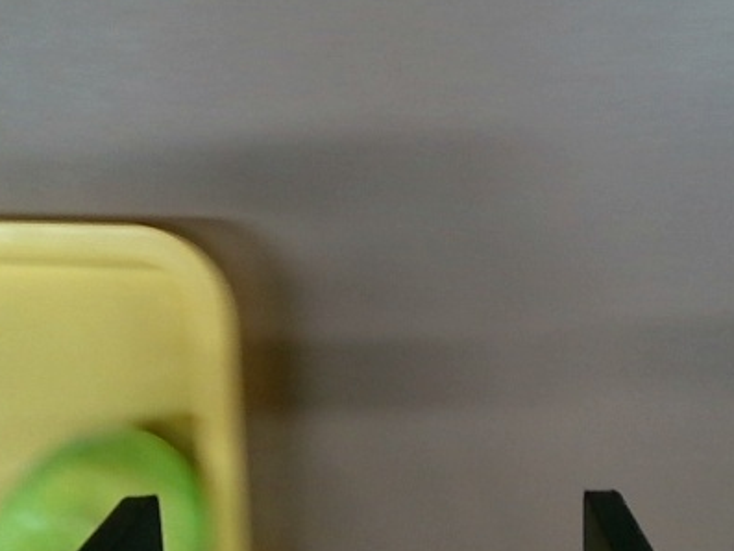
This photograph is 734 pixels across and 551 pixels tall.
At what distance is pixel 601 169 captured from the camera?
0.888 ft

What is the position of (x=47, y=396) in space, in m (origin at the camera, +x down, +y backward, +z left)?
(0.055, -0.340, 0.146)

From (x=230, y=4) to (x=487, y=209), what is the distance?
0.130 metres

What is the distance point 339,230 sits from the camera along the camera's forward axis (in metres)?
0.298

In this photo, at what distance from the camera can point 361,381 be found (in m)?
0.314

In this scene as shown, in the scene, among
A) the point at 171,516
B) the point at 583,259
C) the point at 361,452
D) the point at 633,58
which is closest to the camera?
the point at 633,58

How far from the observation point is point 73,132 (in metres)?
0.309

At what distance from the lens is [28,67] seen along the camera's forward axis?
1.002 feet

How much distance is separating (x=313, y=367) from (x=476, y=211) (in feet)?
0.323

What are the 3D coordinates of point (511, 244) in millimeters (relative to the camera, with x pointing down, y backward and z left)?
(-12, -285, -58)

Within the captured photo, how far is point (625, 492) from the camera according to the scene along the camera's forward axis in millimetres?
304

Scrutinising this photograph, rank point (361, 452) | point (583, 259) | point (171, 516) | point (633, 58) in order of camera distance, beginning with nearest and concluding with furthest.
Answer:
1. point (633, 58)
2. point (583, 259)
3. point (171, 516)
4. point (361, 452)

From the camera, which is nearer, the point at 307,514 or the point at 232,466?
the point at 232,466

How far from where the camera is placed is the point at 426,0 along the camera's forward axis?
0.877 feet

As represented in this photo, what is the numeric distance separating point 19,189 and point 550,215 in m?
0.228

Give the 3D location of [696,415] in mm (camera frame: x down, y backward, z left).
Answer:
(58, -289, -136)

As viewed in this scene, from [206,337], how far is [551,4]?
189 millimetres

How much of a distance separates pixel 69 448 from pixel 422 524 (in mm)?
153

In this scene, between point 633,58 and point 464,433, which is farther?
point 464,433

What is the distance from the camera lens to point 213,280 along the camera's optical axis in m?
0.294

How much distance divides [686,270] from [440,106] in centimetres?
11.7

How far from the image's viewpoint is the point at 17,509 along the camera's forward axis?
0.280m
